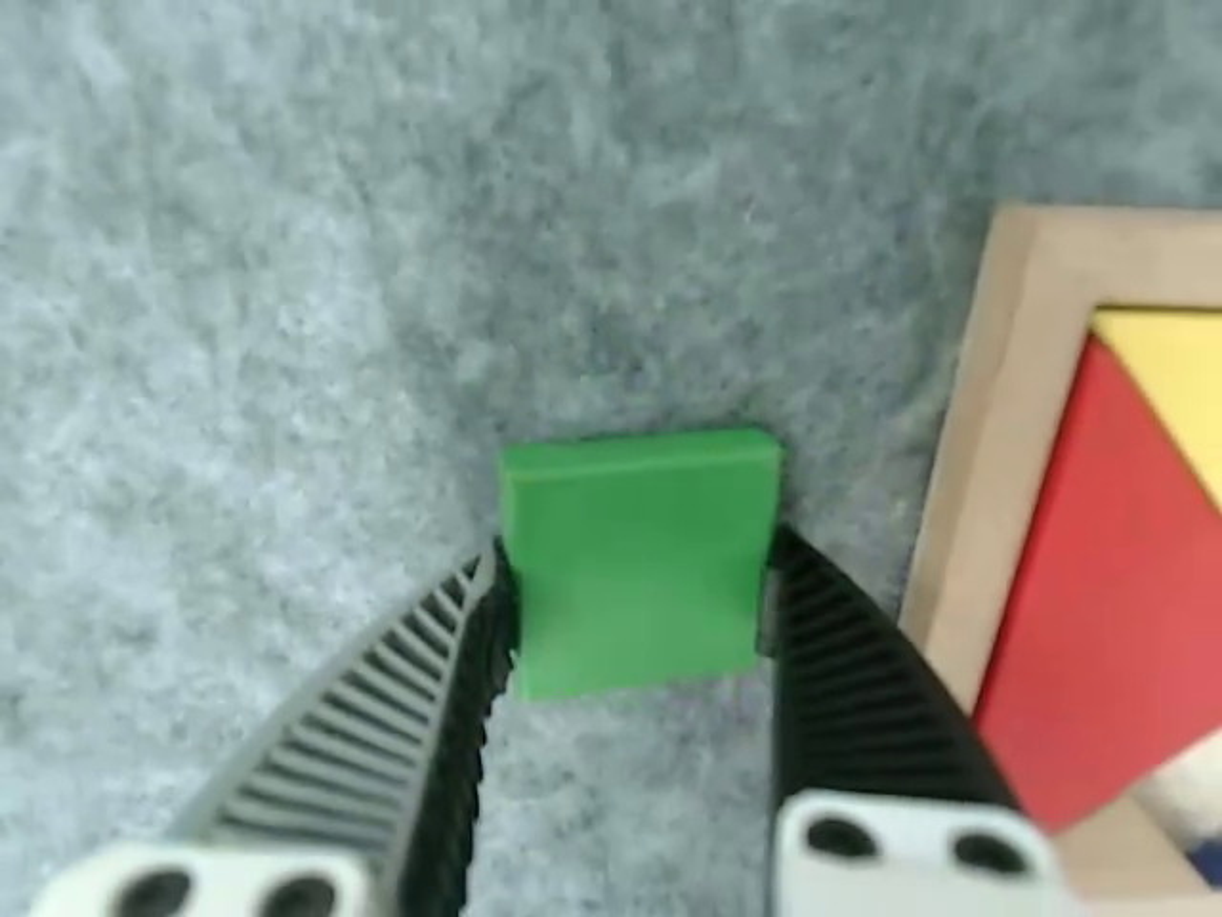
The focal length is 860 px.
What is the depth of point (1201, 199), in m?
0.10
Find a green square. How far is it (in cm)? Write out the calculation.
Location: (638, 535)
Edges: (516, 573), (767, 554)
Size in the image = sqrt((767 - 516)^2 + (573 - 554)^2) = 252 px
Physical size ≈ 3.4 cm
Distance from the camera = focal length * physical size / size in the image = 860 * 3.4 / 252 = 11.6 cm
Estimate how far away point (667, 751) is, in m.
0.14
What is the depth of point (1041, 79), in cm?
9.8
